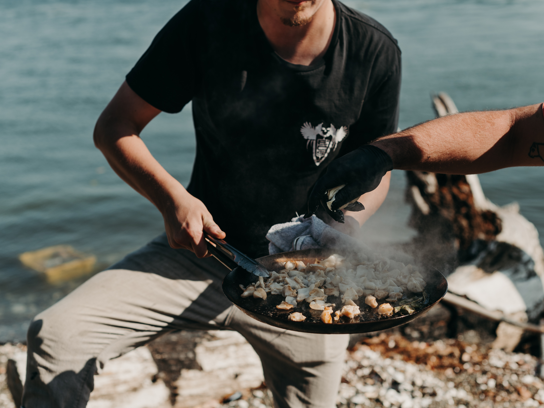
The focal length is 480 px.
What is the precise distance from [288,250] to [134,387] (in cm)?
153

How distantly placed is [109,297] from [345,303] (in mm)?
1217

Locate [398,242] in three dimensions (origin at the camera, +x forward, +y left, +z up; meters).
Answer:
(5.71, -1.50, -0.45)

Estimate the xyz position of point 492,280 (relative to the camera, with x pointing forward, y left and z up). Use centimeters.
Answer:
(440, -200, -69)

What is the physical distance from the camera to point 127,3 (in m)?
22.8

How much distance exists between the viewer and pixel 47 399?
225 cm

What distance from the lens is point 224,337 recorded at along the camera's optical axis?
140 inches

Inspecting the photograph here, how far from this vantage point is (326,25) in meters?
2.66

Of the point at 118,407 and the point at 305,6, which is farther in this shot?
the point at 118,407

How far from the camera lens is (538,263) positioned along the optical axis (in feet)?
15.1

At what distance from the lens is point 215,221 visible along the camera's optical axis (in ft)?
9.14

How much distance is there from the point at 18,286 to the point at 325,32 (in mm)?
5127

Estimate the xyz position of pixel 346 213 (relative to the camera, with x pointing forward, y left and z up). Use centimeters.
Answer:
(280, -43, -6)

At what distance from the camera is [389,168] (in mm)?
2140

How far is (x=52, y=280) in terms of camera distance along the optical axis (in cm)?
606

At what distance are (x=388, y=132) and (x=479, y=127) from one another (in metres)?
0.52

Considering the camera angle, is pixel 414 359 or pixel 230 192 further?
pixel 414 359

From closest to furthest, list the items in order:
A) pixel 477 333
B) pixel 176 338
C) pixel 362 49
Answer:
pixel 362 49
pixel 176 338
pixel 477 333

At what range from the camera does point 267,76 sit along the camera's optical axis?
2622 millimetres

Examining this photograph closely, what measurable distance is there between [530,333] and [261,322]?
310cm

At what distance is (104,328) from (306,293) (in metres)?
1.06

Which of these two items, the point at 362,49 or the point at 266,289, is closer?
the point at 266,289

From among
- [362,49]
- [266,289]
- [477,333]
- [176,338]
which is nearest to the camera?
[266,289]
